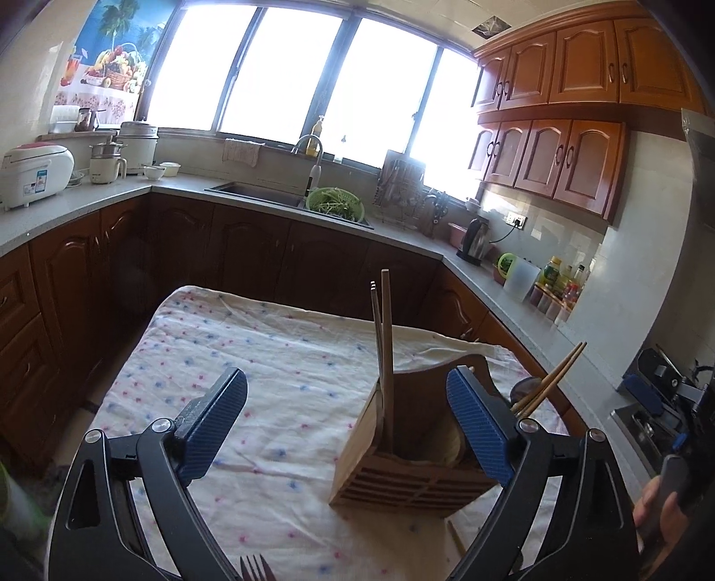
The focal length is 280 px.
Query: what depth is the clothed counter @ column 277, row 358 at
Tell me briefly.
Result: Roughly 15.8 in from the viewpoint.
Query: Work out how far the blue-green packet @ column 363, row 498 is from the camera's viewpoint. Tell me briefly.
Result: No blue-green packet in view, so I can't say.
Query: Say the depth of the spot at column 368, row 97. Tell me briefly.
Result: Approximately 59.7 in.
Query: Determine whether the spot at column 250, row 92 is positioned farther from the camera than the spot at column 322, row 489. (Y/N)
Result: Y
